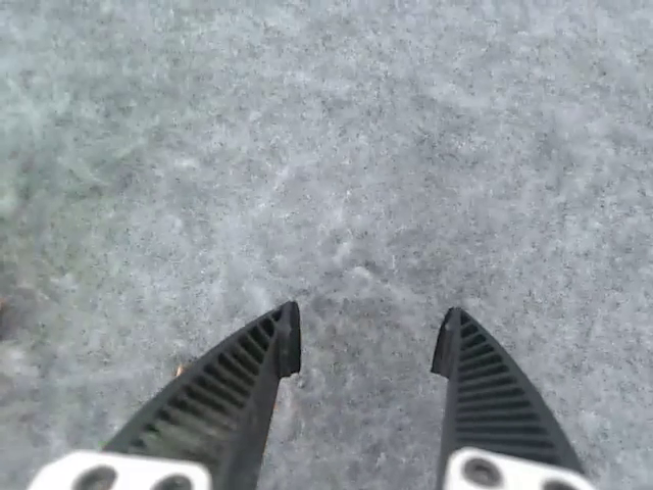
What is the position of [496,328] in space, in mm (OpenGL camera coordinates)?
(67, -34, -192)

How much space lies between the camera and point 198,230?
184mm

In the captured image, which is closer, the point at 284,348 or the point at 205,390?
the point at 205,390

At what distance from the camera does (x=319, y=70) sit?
0.700ft

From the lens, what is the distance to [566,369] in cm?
19.3

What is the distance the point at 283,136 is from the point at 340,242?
5.3cm

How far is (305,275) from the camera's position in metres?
0.18

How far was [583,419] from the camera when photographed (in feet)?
0.62

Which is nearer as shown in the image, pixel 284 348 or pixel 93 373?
pixel 284 348

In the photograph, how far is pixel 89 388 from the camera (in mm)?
163

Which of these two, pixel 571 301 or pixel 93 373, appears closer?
pixel 93 373

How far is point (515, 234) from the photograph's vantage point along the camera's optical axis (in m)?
0.21

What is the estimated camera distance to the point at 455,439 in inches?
3.25

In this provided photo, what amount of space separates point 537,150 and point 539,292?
7.0 cm

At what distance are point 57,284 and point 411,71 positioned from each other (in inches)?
6.98

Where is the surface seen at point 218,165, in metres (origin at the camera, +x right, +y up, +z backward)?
(-0.049, 0.033, -0.193)

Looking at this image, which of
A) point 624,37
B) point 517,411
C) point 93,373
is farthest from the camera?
point 624,37

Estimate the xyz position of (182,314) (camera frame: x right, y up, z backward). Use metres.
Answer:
(-0.058, -0.026, -0.174)

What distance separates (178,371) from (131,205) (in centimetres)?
6.7

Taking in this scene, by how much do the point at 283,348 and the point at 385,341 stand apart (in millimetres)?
74

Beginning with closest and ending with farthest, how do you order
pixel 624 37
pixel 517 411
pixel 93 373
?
pixel 517 411 < pixel 93 373 < pixel 624 37

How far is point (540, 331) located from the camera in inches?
7.69

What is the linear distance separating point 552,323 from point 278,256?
120mm
